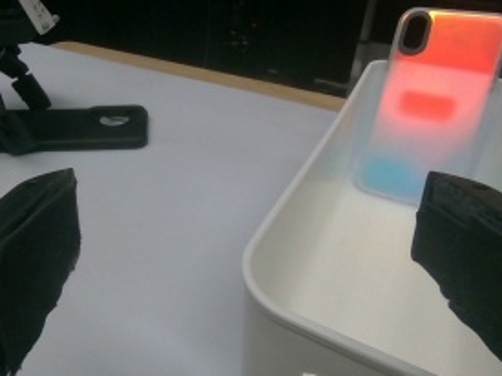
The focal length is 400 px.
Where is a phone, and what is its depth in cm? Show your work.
Pixel: (449, 46)
Edge pixels: (404, 202), (459, 12)
Apparent size = √((459 - 404)² + (202 - 12)²) = 198 px
True size ≈ 14.3 cm
Depth = focal length · true size / apparent size = 400 · 14.3 / 198 = 28.9 cm
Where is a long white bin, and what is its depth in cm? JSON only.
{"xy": [353, 323], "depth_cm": 21.6}
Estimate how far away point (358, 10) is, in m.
1.630
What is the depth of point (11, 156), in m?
0.360
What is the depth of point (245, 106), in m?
0.465
